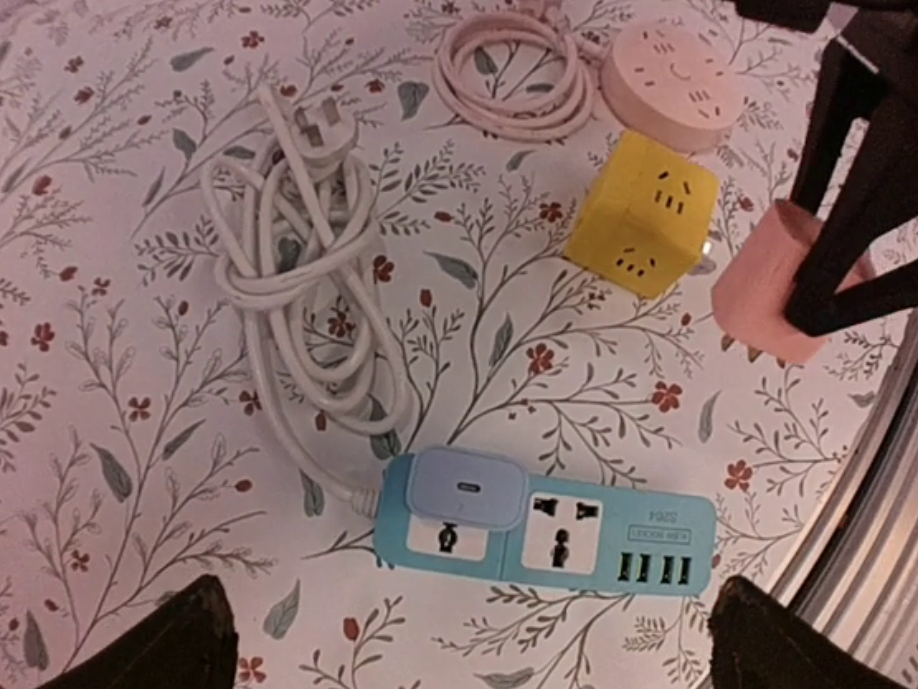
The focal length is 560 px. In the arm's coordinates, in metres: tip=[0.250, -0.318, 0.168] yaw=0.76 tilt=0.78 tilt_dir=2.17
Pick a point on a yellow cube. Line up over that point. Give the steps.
Yellow cube: pixel (641, 238)
Going straight down, the gripper lands at: (421, 562)
Gap right in the image ≈ 0.100 m
Gap up in the image ≈ 0.146 m
Image right, in the arm's axes = (cos(yaw), sin(yaw)) = (cos(0.76), sin(0.76)) = (0.725, 0.689)
Image up, in the arm's axes = (-sin(yaw), cos(yaw)) = (-0.689, 0.725)
Move = gap right × image right + gap up × image up = 0.100 × (0.725, 0.689) + 0.146 × (-0.689, 0.725) = (-0.028, 0.175) m
Goal = tip + move = (0.250, -0.318) + (-0.028, 0.175) = (0.222, -0.143) m
Distance to move = √((-0.028)² + 0.175²) = 0.177 m
Already lined up (within 0.02 m)? 0.177 ≥ 0.02, so no
